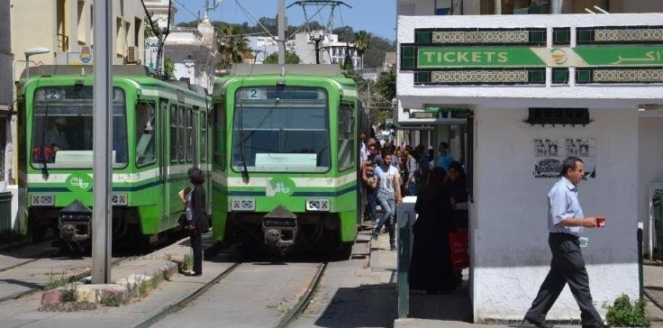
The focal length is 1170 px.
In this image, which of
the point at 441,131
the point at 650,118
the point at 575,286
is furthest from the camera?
the point at 441,131

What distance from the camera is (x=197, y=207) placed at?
17406 millimetres

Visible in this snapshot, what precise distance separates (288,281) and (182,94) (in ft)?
22.2

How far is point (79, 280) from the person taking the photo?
16188 mm

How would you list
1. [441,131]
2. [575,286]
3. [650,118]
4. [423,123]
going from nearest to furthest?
[575,286], [650,118], [423,123], [441,131]

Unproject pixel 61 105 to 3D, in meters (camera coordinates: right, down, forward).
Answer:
(-4.54, -0.98, 19.70)

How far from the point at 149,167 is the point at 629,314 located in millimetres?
10783

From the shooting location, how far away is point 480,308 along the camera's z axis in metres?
11.7

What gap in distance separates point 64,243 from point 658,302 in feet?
36.6

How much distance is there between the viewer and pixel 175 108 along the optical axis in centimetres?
2188

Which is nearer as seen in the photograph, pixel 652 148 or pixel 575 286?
pixel 575 286

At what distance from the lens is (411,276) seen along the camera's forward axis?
14.1 m

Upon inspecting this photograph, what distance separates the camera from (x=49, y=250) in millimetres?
22000

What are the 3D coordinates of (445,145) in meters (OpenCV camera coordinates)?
(2.44, -0.39, 25.05)

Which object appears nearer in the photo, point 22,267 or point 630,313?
point 630,313

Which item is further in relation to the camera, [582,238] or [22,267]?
[22,267]

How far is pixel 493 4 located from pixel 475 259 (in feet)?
39.4

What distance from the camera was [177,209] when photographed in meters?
22.6

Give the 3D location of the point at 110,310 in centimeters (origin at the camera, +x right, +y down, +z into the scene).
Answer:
(-260, 172, 1379)

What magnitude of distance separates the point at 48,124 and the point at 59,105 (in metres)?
0.37

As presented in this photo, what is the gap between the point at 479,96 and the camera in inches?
438

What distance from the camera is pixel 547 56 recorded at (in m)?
11.1

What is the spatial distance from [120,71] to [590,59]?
11.2 m
